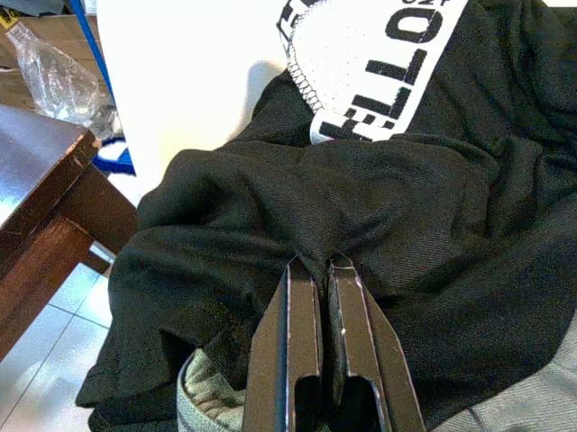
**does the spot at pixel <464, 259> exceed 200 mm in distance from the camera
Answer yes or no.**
no

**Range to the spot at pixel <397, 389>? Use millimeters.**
62 mm

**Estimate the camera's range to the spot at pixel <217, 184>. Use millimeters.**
115 mm

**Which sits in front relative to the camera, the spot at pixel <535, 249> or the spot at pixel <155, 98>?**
the spot at pixel <535, 249>

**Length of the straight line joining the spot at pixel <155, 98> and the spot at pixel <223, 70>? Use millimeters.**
44 mm

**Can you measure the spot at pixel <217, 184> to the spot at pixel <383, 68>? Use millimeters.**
82 mm

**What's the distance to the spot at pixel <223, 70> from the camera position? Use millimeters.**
222 mm

